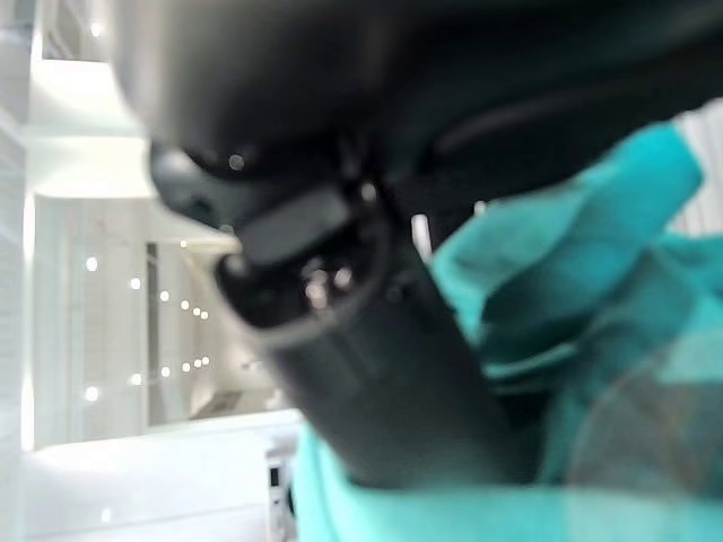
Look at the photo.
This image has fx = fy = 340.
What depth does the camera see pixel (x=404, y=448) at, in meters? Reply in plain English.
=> From the lens, pixel (x=404, y=448) is about 0.069 m away.
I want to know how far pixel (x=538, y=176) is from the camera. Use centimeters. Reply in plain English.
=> Pixel (x=538, y=176) sits 6.3 cm from the camera.
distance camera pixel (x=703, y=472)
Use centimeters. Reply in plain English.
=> Relative to the camera, pixel (x=703, y=472) sits at a depth of 6.3 cm.
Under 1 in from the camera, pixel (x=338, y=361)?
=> No.
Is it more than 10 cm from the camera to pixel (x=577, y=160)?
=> No.
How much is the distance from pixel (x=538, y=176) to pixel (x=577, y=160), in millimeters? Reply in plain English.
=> The distance from pixel (x=538, y=176) to pixel (x=577, y=160) is 7 mm.
